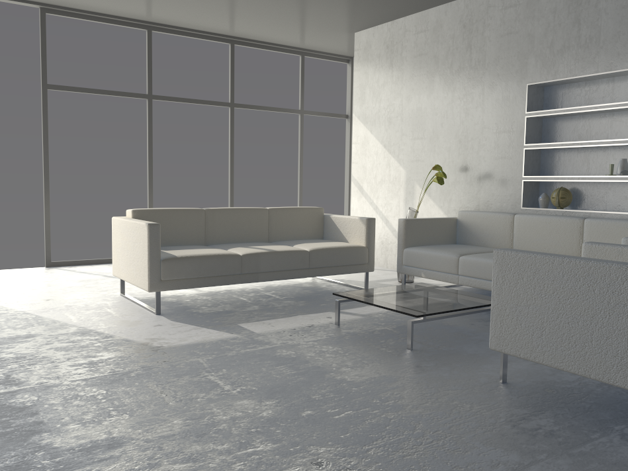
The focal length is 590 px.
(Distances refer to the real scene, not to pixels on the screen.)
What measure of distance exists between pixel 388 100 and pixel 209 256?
2.93 metres

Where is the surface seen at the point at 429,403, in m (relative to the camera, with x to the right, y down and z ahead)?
(0.46, 0.66, 2.31)

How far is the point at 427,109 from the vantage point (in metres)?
5.52

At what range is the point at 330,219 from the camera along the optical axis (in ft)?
16.8

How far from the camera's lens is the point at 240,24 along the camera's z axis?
6.12m

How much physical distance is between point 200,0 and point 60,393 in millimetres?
4062

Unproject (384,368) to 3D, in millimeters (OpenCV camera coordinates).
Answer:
(329, 623, 2755)

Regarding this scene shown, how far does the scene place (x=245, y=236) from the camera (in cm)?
475

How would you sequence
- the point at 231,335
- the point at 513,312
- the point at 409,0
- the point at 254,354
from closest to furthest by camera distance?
the point at 513,312 < the point at 254,354 < the point at 231,335 < the point at 409,0

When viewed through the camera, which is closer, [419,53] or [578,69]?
[578,69]

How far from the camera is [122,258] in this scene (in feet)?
13.6

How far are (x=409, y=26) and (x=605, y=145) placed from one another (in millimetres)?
2364

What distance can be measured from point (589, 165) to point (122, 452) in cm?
395

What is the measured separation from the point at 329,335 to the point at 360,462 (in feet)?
4.98

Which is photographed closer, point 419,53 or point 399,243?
point 399,243

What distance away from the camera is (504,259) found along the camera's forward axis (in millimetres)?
2448

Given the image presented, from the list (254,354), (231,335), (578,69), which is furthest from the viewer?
(578,69)

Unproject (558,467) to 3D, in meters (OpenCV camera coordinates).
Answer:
(0.75, 0.71, 1.80)

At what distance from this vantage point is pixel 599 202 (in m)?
4.40

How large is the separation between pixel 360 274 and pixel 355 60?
2.38 meters

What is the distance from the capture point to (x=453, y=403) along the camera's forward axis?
7.62 ft

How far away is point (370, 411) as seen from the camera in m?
2.23
